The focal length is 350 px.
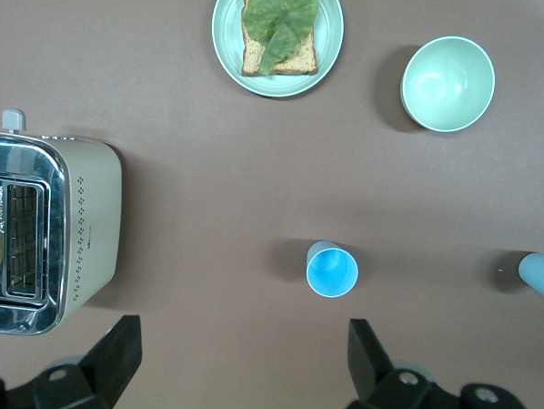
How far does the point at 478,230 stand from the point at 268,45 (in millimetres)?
465

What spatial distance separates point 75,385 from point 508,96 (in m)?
0.685

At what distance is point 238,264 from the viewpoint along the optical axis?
0.613 m

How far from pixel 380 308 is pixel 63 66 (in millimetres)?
671

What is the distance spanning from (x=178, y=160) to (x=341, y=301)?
0.373m

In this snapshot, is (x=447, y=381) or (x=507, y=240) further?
(x=447, y=381)

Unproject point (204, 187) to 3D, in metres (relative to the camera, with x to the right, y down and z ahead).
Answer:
(-0.114, -0.029, 0.592)

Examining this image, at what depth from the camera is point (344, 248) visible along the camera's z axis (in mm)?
610

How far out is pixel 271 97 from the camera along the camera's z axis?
0.570 metres

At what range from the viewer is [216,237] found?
60.5 cm

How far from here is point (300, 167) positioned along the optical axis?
1.928 feet

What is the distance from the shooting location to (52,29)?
55.1 centimetres

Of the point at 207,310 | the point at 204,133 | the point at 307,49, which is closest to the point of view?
the point at 307,49

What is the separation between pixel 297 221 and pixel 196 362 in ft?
1.048

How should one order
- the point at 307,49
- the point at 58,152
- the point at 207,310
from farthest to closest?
the point at 207,310, the point at 307,49, the point at 58,152

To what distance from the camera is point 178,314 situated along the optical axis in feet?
2.056

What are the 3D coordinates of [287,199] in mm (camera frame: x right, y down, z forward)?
(26, -9, 596)

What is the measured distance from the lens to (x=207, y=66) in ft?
1.843

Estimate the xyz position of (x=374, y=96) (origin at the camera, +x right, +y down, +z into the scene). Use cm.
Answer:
(16.5, -17.5, 57.1)

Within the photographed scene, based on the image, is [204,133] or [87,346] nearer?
[204,133]

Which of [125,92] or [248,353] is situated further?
[248,353]

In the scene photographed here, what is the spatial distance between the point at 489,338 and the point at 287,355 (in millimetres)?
369

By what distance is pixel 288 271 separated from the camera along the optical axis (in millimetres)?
616
